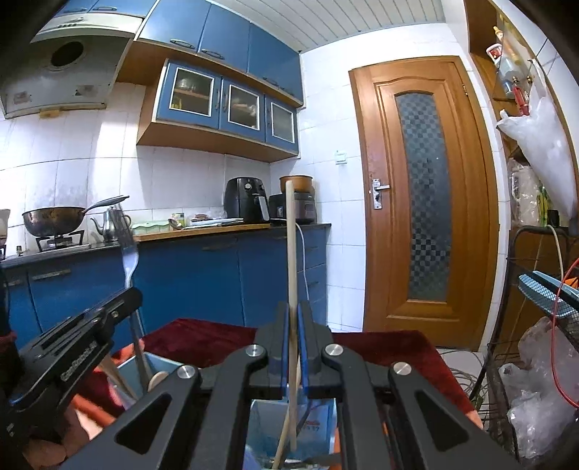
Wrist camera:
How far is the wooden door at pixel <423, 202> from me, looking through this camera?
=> 107.2 cm.
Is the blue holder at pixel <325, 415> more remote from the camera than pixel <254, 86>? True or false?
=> False.
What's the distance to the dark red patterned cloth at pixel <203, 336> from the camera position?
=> 40.4 cm.
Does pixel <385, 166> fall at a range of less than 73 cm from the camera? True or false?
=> False.
